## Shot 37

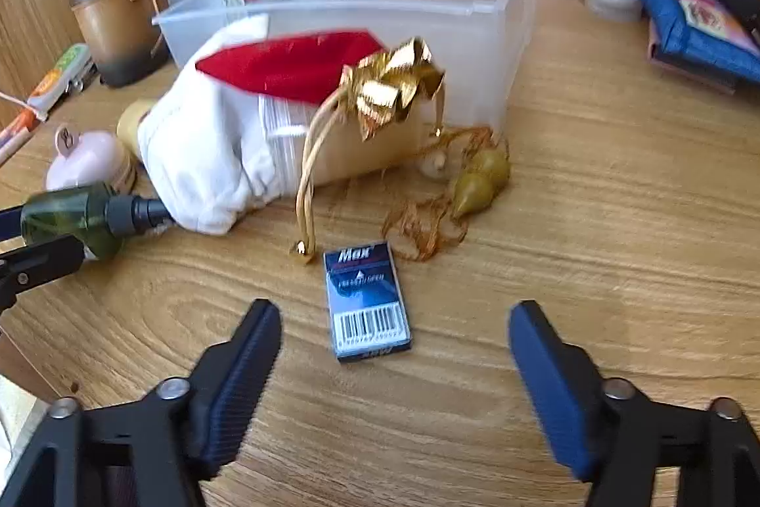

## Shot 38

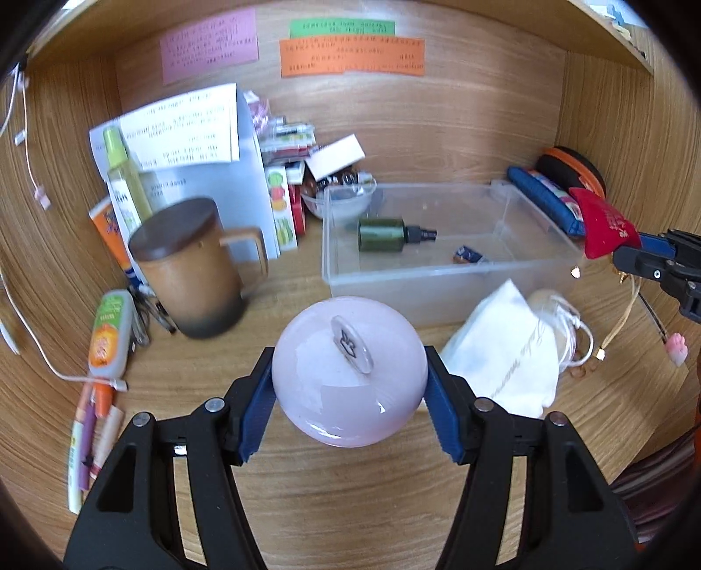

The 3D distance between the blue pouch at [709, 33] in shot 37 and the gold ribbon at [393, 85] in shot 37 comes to 24.2 cm.
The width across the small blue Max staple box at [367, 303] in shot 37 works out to 2.8 cm.
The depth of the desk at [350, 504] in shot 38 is 13.5 cm.
